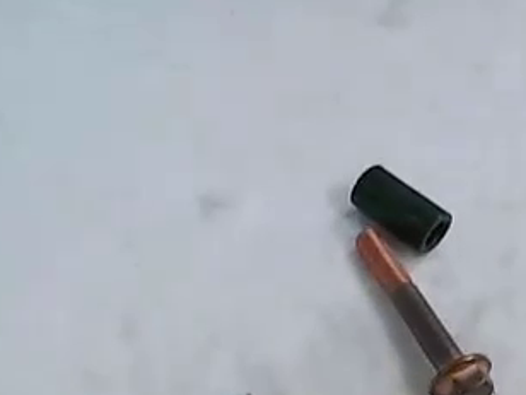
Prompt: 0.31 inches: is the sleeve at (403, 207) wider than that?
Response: yes

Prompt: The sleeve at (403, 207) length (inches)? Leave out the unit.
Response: 1.5

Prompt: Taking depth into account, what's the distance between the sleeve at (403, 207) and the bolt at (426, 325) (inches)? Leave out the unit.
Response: 2.0

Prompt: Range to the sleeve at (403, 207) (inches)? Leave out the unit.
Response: 11.4

